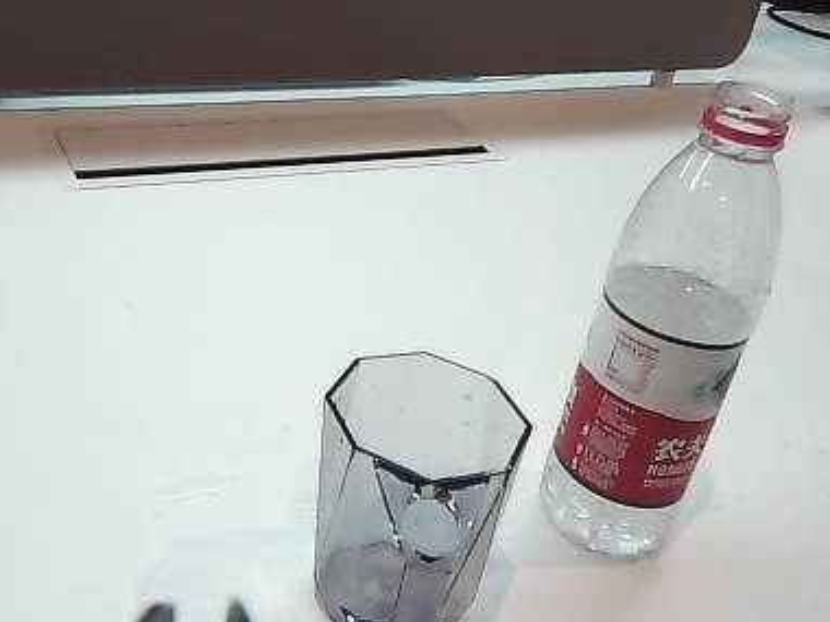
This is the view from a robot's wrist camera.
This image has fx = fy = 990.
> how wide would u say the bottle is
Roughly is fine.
About 6cm
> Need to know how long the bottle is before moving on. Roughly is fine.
About 23cm
